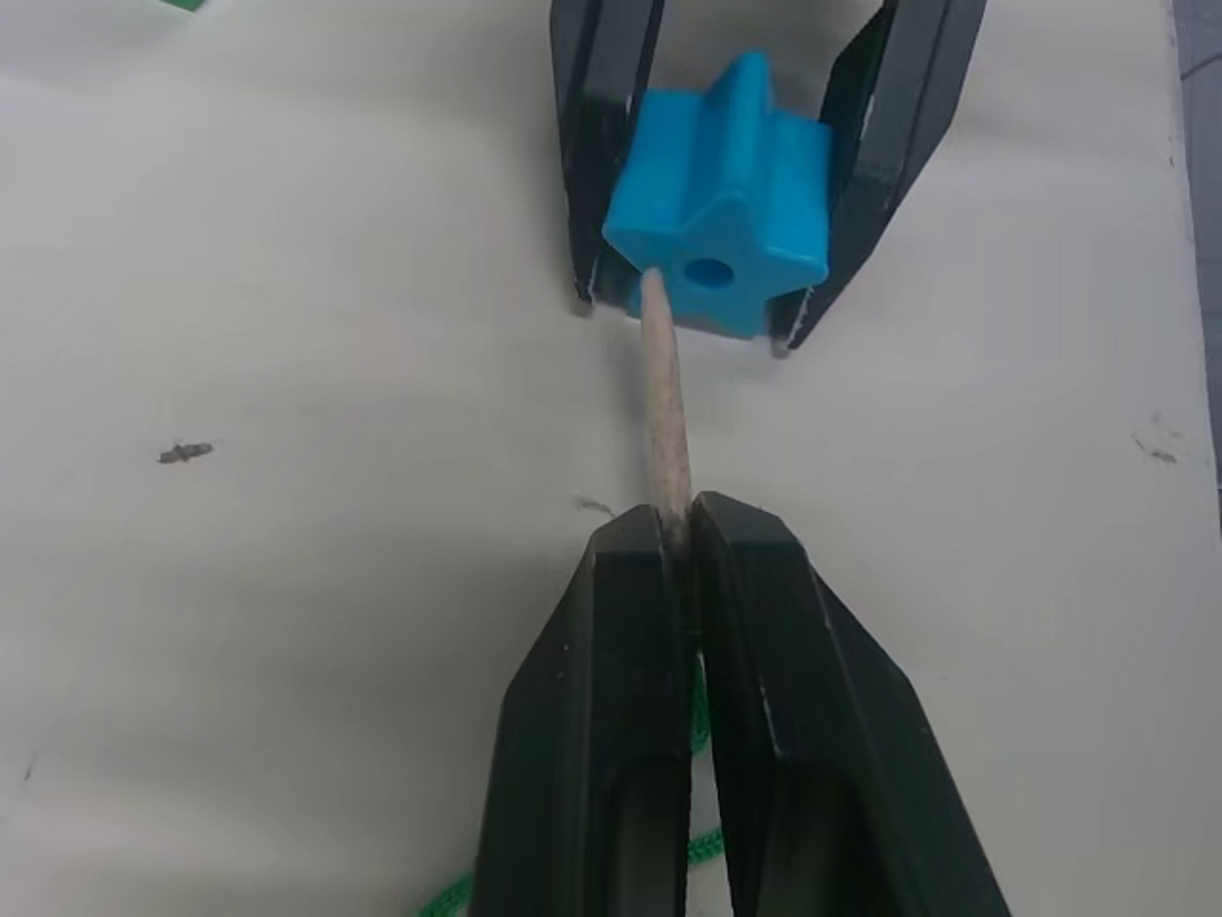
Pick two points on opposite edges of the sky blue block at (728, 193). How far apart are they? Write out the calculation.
Real size ≈ 3.5 cm
Endpoints: (641, 272), (811, 118)
Size in the image = √((811 - 641)² + (272 - 118)²) = 229 px
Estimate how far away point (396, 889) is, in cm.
9.6
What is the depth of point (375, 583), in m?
0.111
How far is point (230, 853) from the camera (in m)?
0.100
